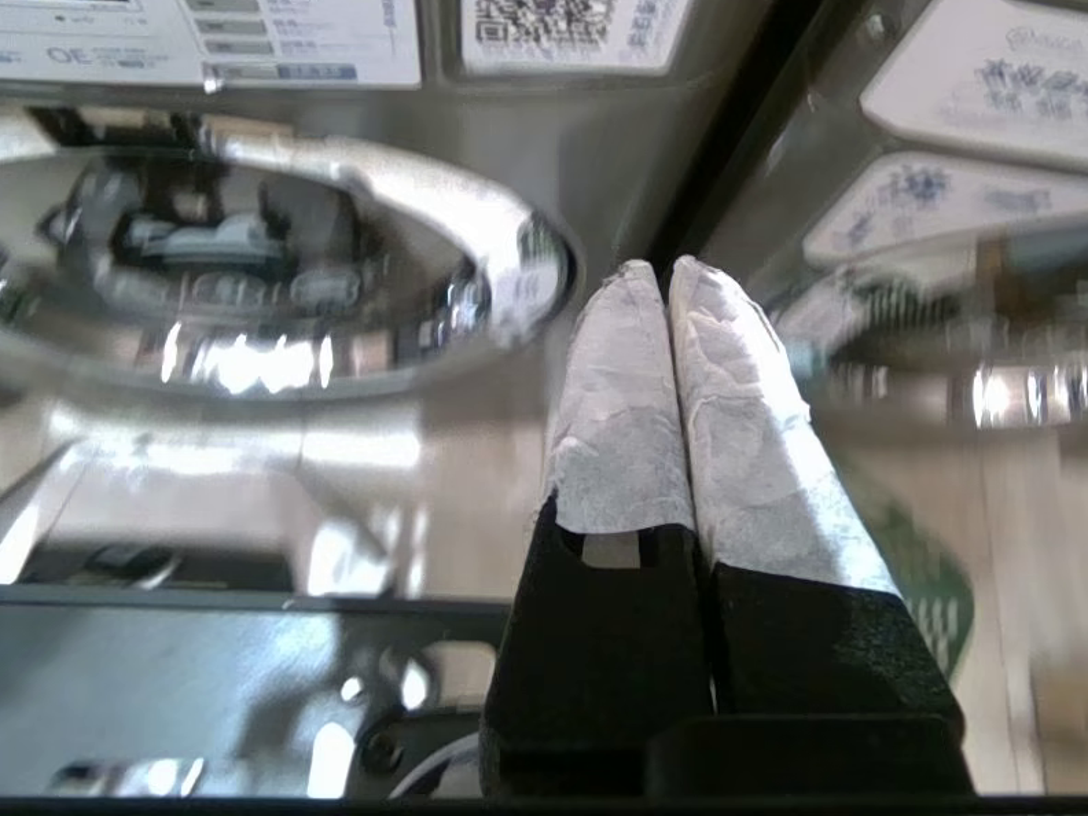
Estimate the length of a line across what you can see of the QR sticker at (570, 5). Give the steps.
Actual span ≈ 10.0 cm
Opposite edges: (461, 5), (688, 7)
Apparent span = sqrt((688 - 461)^2 + (7 - 5)^2) = 227 px
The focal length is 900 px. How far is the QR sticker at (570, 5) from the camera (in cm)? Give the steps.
Depth = focal length * actual span / apparent span = 900 * 10.0 / 227 = 39.6 cm
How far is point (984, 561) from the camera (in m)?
1.31
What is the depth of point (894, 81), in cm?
43.9
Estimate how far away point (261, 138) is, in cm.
50.2
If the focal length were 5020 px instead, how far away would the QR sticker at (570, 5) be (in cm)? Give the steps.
Depth = focal length * actual span / apparent span = 5020 * 10.0 / 227 = 221.1 cm
